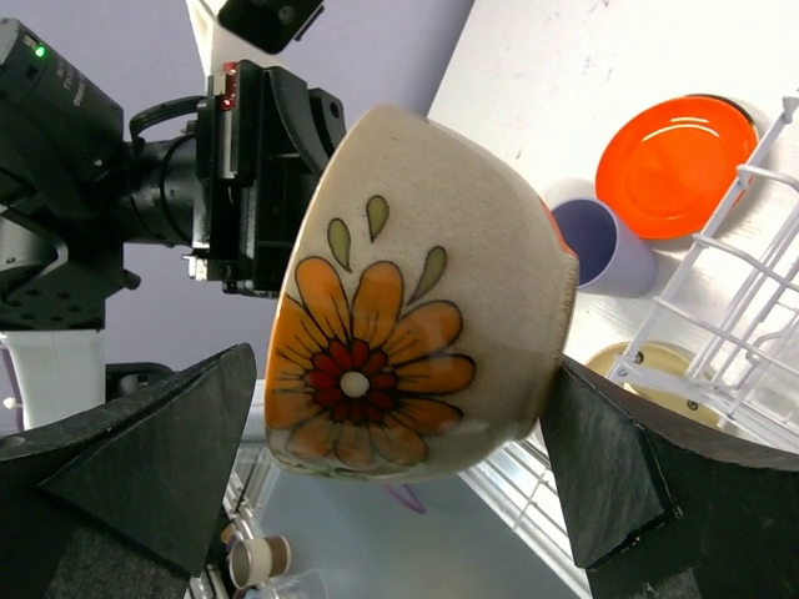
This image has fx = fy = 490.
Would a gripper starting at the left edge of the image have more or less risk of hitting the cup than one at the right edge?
less
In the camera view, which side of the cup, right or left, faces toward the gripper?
left
